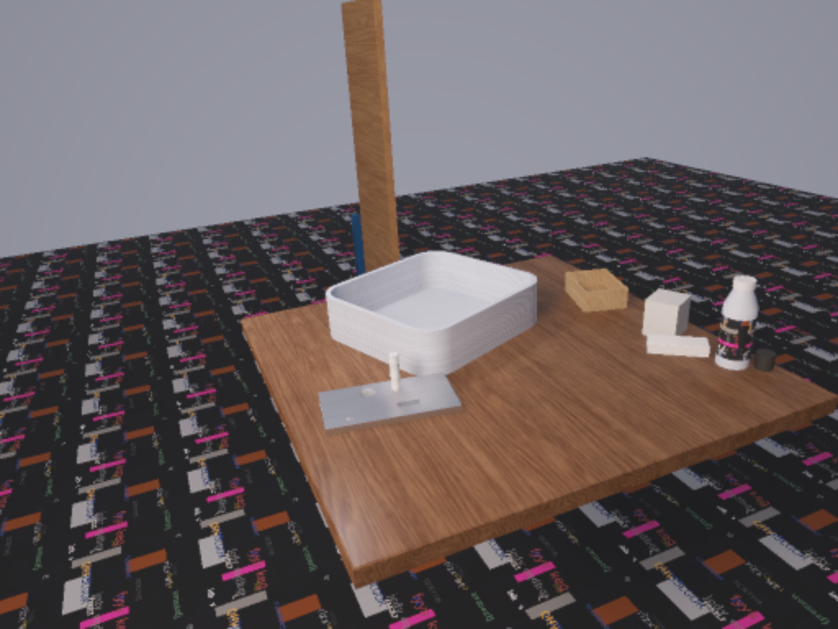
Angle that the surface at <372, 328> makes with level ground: 90°
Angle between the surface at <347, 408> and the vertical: 90°
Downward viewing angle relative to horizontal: 24°
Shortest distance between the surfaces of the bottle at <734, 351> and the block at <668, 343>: 0.01 meters
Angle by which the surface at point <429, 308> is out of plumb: 90°
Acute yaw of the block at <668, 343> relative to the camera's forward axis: 73°
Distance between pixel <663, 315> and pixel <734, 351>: 0.13 meters
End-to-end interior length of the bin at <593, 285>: 0.10 meters
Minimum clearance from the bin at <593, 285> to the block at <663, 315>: 0.07 meters
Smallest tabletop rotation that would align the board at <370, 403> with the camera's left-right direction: 13°
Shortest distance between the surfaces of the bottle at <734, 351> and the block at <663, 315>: 0.07 meters
